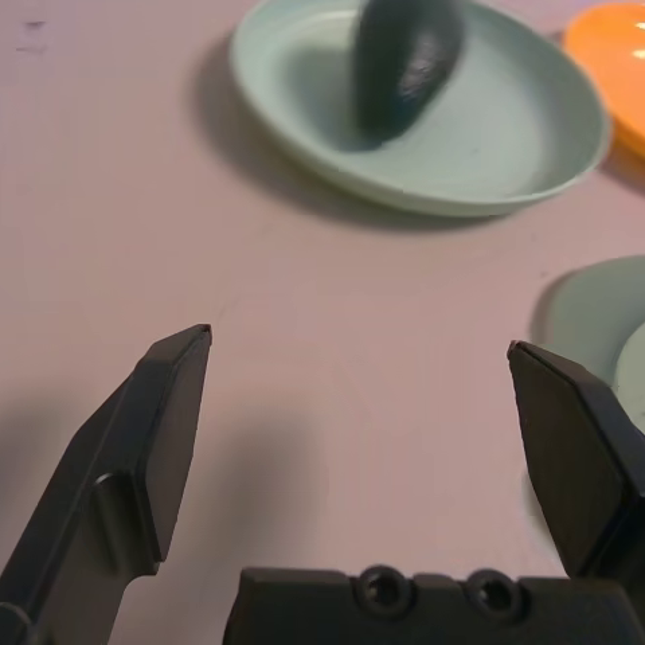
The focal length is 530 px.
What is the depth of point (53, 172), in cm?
24.4
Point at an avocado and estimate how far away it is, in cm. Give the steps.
Location: (410, 65)
Edges: (352, 71), (453, 71)
Span in the image = 453 - 352 = 101 px
Real span ≈ 5.0 cm
Distance = focal length * real span / span in the image = 530 * 5.0 / 101 = 26.2 cm
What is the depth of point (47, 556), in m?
0.066
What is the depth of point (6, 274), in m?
0.210
